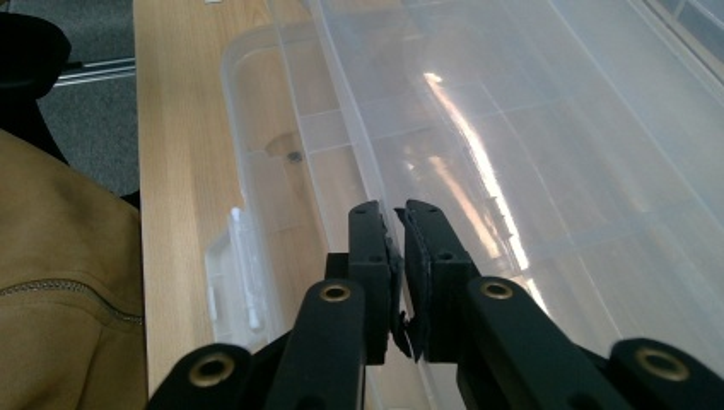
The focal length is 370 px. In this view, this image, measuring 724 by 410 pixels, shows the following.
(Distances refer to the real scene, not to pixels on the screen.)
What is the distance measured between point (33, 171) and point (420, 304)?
12.44 inches

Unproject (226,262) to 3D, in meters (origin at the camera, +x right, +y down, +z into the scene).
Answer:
(-0.078, 0.032, 0.215)

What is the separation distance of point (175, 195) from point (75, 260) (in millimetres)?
86

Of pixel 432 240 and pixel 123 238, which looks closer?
pixel 432 240

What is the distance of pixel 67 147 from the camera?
104.8cm

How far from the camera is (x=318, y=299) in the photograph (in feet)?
0.23

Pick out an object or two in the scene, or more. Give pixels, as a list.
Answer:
- box (342, 135)

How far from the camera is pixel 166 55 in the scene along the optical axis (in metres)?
0.38

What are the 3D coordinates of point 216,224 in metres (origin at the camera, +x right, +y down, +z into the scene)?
(-0.114, 0.014, 0.292)

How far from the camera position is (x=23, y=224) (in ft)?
0.78

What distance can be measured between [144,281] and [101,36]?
53.29 inches

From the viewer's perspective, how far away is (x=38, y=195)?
0.26 metres

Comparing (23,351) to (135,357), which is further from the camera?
(135,357)

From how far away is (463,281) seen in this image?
0.08 meters

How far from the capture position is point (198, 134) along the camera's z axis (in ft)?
1.09

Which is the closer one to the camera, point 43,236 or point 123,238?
point 43,236

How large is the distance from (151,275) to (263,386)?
251 mm

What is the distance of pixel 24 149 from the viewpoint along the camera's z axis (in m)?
0.28
